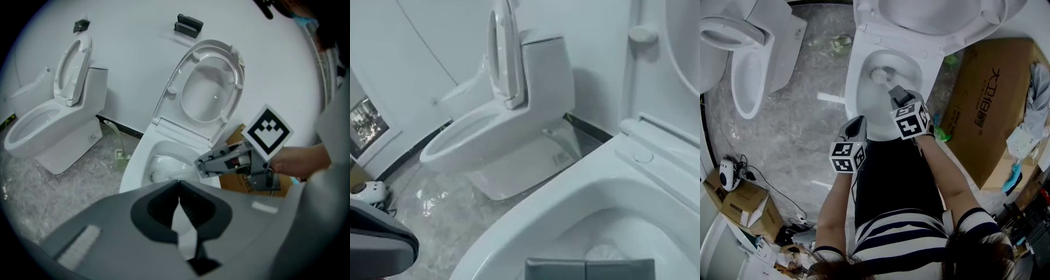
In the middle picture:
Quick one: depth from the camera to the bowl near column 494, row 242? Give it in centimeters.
24.3

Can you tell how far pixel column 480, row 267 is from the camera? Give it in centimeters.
21.9

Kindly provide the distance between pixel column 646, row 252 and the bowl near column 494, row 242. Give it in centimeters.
29.6

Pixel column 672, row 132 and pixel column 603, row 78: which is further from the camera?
pixel column 603, row 78

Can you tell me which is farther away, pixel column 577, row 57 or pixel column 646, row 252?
pixel column 577, row 57

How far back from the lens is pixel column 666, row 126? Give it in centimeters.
22.3

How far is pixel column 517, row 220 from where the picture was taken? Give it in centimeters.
25.8

